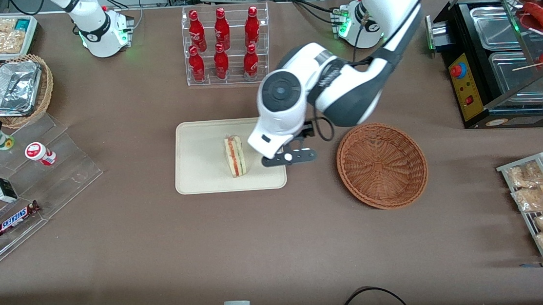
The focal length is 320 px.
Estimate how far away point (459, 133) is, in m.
1.114
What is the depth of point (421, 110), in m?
1.151
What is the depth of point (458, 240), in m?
0.984
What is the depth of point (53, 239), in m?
1.039
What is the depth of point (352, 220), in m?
1.021
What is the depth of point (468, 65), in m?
1.099
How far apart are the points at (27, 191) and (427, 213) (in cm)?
134.2
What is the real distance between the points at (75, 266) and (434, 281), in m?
1.098
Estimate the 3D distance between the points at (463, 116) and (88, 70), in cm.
142.6
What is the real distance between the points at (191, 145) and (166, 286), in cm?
46.2
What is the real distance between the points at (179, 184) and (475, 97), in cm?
104.6
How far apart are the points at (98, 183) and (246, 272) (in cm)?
58.1
